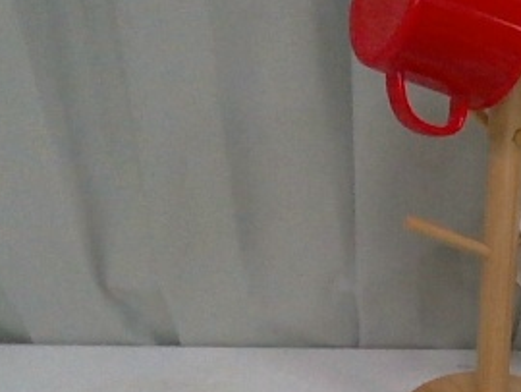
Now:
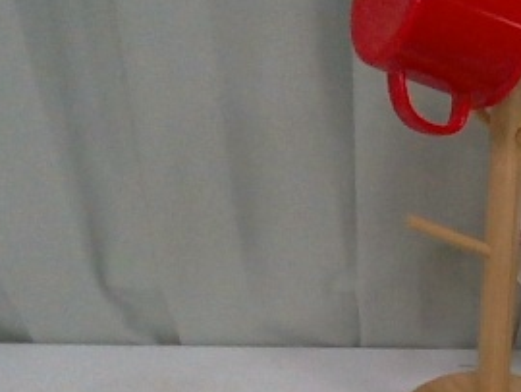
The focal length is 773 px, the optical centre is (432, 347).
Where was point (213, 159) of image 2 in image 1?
[212, 160]
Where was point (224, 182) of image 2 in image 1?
[223, 183]
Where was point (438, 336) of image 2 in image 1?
[438, 337]
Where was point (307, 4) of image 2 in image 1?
[306, 6]
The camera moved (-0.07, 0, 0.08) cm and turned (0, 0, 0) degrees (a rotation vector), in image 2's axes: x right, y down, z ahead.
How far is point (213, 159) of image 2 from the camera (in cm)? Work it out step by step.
In image 1: (212, 160)
Lens distortion: small
Corrected for the turn = (212, 160) rotated by (0, 0, 0) degrees = (212, 160)
Parallax in x = 212 - 213 = -1 px, too small to triangulate
Estimated depth: about 50.7 cm
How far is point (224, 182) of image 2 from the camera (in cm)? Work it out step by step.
In image 1: (223, 183)
Lens distortion: small
Corrected for the turn = (223, 183) rotated by (0, 0, 0) degrees = (223, 183)
Parallax in x = 223 - 224 = -1 px, too small to triangulate
Estimated depth: about 51.8 cm
